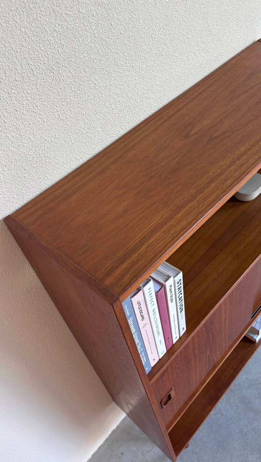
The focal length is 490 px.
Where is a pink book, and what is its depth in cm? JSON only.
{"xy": [144, 325], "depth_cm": 139.7}
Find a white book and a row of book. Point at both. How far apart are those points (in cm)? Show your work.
White book: at (154, 315), depth ≈ 141.8 cm
Row of book: at (157, 313), depth ≈ 143.2 cm
Difference in the image plane ≈ 1.1 cm
Depth difference = 143.2 − 141.8 = 1.4 cm
Distance = √(difference in the image plane² + depth difference²) = √(1.1² + 1.4²) = 1.8 cm
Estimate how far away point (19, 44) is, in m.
1.26
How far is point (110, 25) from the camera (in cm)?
143.1
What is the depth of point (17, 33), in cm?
124.8
